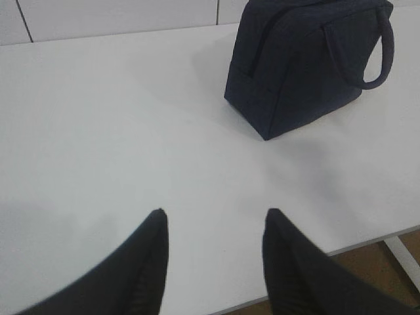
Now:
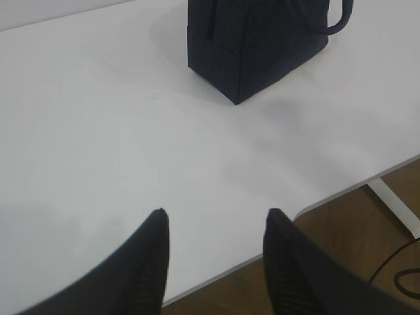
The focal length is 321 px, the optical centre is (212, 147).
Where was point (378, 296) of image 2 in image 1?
on the gripper
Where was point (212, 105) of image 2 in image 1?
[242, 138]
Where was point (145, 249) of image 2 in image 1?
on the gripper
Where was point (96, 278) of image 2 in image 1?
on the gripper
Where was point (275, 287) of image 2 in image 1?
on the gripper
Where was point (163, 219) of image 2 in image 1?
on the gripper
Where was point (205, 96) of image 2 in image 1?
[237, 127]
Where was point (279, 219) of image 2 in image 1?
on the gripper
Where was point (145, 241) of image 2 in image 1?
on the gripper
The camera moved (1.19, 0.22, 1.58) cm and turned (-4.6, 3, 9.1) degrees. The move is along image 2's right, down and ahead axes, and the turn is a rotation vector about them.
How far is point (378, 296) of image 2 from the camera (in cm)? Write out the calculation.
Match in image 1: it moves with the camera, so can't triangulate
Depth ≈ 6.8 cm
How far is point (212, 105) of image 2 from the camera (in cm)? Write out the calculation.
Match in image 1: (242, 138)
Lens distortion: small
Without the rotation = (242, 138) rotated by (4.6, -3, -9.1) degrees = (221, 109)
Shift in x = 221 - 212 = 9 px, too small to triangulate
Depth ≈ 40.2 cm
